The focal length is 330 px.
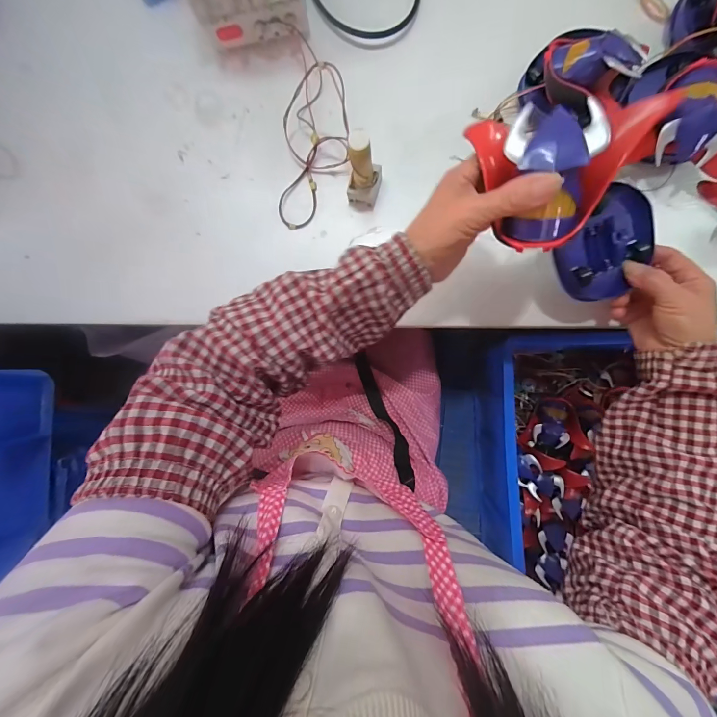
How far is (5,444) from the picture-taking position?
1.254 ft

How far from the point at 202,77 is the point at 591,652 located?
704mm

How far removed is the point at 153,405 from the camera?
0.22m

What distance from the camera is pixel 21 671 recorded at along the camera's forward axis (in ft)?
0.41

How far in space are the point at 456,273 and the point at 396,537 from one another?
0.30m

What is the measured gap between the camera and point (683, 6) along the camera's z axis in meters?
0.36

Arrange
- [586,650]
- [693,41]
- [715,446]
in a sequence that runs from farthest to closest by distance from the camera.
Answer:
1. [693,41]
2. [715,446]
3. [586,650]

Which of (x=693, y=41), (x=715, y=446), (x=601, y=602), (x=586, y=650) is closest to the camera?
(x=586, y=650)

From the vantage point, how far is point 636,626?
24.7cm

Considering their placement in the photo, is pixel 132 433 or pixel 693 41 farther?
pixel 693 41

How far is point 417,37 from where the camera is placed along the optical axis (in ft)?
1.34

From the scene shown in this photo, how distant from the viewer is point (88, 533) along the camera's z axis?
174mm

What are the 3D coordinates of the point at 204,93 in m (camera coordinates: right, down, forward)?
(-0.206, -0.353, 0.435)

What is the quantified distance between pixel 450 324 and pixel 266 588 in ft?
1.13

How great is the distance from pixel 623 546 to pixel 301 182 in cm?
52.2

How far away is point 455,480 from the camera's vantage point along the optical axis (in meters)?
0.75

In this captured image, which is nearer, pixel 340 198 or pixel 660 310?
pixel 660 310

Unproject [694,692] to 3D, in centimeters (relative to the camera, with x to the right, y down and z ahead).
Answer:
(22.3, 22.1, 21.6)

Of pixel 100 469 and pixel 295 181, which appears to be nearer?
pixel 100 469

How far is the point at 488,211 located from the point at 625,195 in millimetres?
194

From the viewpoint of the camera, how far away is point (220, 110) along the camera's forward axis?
0.43 metres

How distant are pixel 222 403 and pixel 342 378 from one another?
0.34m

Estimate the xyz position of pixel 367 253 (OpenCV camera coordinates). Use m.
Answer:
(0.007, -0.084, 0.261)
